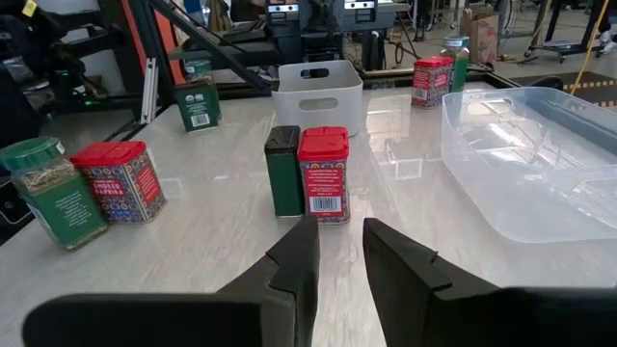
### If the photo were flipped horizontally, which side would the glossy green plastic lid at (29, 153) be on, left or right?
right

### Sweeping your eyes across from the right edge, would the jar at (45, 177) be seen after or before the midpoint?
after

